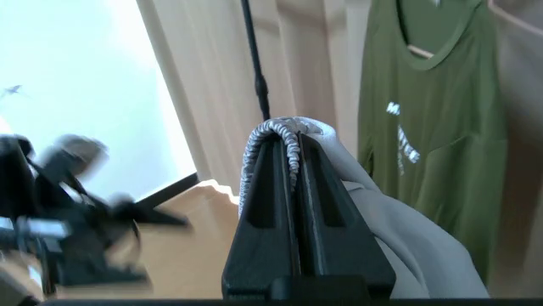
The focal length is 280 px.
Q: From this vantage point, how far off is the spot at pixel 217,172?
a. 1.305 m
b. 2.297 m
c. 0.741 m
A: a
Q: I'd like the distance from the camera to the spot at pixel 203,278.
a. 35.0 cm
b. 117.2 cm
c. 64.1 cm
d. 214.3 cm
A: b
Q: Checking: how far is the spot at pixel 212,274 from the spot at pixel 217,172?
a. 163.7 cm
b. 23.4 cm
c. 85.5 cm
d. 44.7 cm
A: d
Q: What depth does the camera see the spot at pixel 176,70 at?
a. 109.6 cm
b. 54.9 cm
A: a
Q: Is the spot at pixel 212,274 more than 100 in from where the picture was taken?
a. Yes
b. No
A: b
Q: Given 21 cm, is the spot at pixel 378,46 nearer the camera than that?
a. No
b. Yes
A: a
